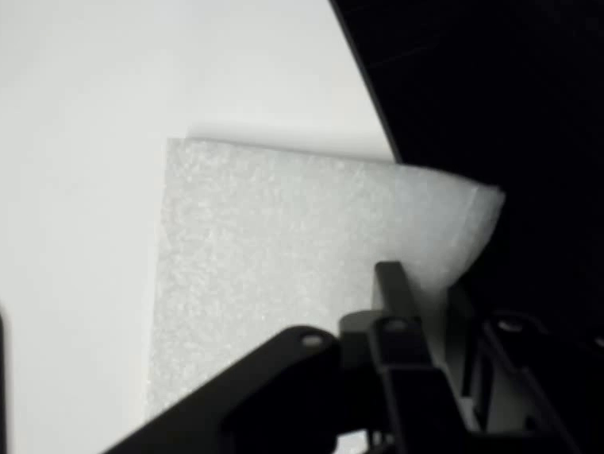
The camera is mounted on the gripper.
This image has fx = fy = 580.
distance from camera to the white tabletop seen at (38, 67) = 22.0 cm
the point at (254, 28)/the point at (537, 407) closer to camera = the point at (537, 407)
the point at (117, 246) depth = 22.3 cm
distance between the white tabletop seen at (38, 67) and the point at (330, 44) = 11.3 cm
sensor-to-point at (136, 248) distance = 22.0 cm
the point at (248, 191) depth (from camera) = 19.5 cm
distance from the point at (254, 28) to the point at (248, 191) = 5.3 cm
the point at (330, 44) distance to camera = 18.6 cm
